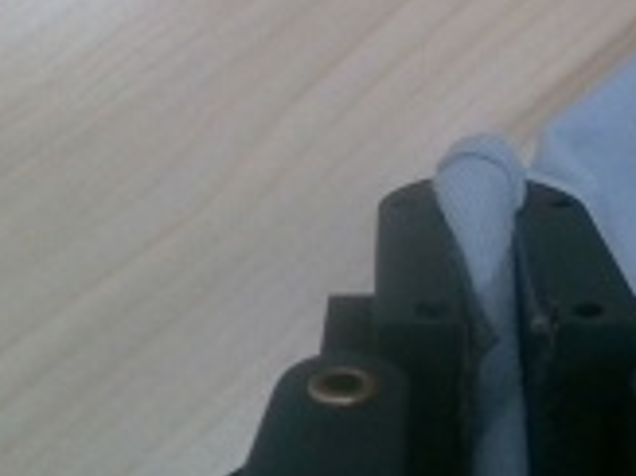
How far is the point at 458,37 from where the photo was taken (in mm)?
212

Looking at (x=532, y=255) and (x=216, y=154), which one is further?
(x=216, y=154)

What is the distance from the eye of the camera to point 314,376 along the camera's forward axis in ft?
0.248

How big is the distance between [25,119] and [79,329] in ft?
0.187

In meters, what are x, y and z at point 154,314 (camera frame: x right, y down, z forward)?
(-0.034, 0.016, 0.182)

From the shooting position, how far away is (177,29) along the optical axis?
0.712 feet

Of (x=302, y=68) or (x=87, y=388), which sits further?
(x=302, y=68)

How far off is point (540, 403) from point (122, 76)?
15.9 centimetres

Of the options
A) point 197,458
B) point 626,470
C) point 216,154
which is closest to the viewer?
point 626,470

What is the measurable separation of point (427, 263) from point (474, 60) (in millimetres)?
130

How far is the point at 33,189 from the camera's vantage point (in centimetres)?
19.7

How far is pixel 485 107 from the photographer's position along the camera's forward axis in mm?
202

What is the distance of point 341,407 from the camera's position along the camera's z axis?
2.80 inches

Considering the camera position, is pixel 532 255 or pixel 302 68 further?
pixel 302 68

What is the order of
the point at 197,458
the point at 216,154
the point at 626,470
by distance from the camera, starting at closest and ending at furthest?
1. the point at 626,470
2. the point at 197,458
3. the point at 216,154

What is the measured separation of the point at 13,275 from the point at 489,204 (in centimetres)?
12.2

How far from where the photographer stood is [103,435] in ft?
0.561

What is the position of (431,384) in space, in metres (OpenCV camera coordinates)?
(0.011, 0.014, 0.081)

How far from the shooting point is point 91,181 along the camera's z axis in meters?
0.198

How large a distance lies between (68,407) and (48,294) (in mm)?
25

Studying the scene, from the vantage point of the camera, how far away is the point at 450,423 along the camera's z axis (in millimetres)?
81

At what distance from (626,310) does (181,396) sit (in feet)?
0.374

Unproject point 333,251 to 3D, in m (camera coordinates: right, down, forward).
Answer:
(0.004, 0.003, 0.187)
